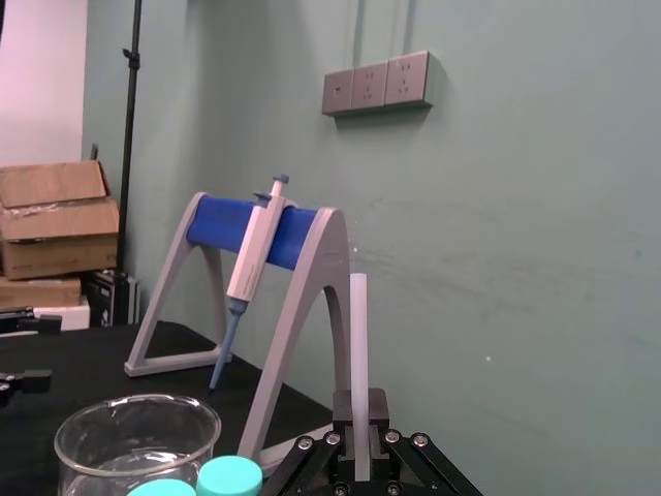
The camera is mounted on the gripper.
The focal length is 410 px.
the point at <226, 229> depth:
0.538 m
the point at <39, 86> distance from viewpoint:
2.162 m
est. distance the point at <83, 302> to the point at <39, 86>:
1.332 m
greater camera distance (the point at <539, 385>, the point at <35, 236>):
the point at <35, 236>
the point at <226, 229> ↔ the point at <35, 236> distance:
1.405 m
camera range to the point at <83, 302>:
1.650 m
